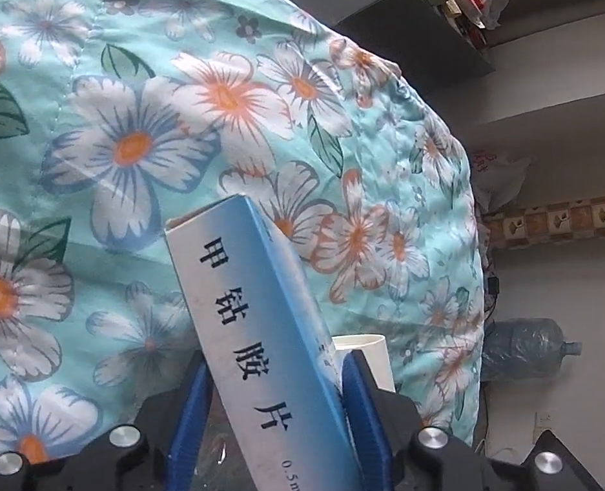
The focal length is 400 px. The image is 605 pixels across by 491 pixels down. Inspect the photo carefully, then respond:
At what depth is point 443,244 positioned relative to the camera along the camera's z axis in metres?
0.322

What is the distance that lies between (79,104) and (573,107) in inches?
54.33

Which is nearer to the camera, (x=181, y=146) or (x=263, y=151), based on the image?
(x=181, y=146)

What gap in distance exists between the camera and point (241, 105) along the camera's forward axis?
18.8cm

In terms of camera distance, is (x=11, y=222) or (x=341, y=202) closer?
(x=11, y=222)

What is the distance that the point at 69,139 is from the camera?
0.134 m

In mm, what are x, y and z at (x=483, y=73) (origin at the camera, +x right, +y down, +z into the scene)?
(586, -553, 1099)

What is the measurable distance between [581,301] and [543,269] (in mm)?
229

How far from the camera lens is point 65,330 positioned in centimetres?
13.0

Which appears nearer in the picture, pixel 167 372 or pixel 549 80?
pixel 167 372

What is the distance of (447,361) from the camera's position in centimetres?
31.5

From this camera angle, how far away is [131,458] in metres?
0.067

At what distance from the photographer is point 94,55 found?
5.58 inches

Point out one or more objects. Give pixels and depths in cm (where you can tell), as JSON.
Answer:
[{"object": "cup", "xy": [366, 347]}, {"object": "patterned roll", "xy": [569, 221], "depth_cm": 129.7}, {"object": "water jug", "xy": [531, 347]}]

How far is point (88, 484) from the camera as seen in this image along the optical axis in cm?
5.7

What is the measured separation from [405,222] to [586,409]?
69.65 inches

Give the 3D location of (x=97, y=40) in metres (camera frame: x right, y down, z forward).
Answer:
(-0.089, -0.093, 0.143)

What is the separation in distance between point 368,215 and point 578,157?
164.6cm
